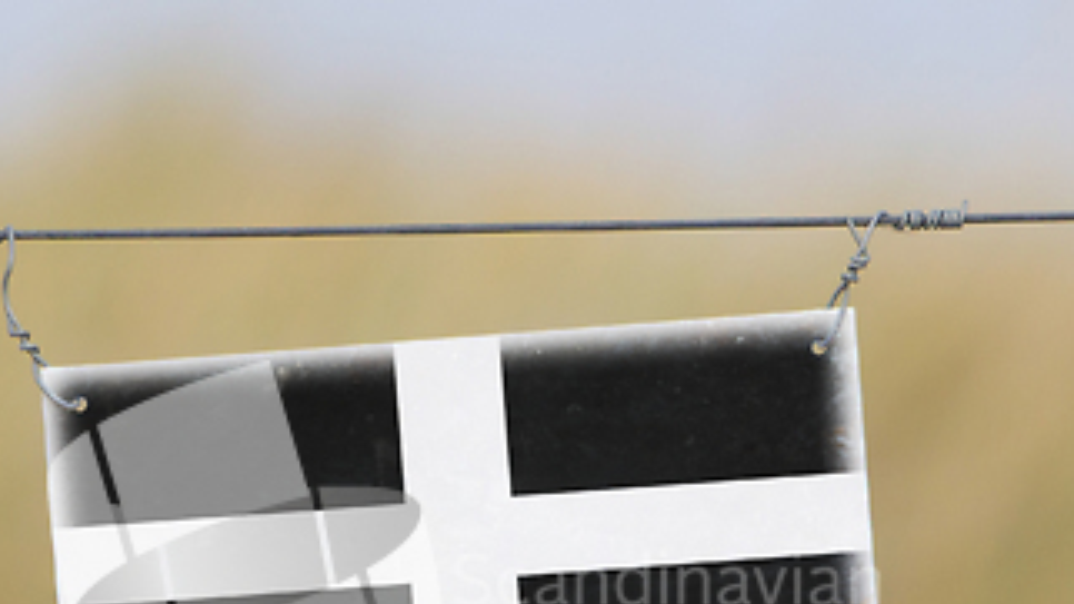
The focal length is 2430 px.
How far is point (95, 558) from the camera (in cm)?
59.9
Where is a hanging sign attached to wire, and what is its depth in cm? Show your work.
Pixel: (461, 538)
Endpoints: (61, 572), (868, 512)
Span in the image = √((868 - 61)² + (572 - 512)²) = 809 px
Physical span ≈ 20.0 cm
Depth = focal length · physical span / span in the image = 2430 · 20.0 / 809 = 60.1 cm
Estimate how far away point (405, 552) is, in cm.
60.0
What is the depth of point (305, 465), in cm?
59.9
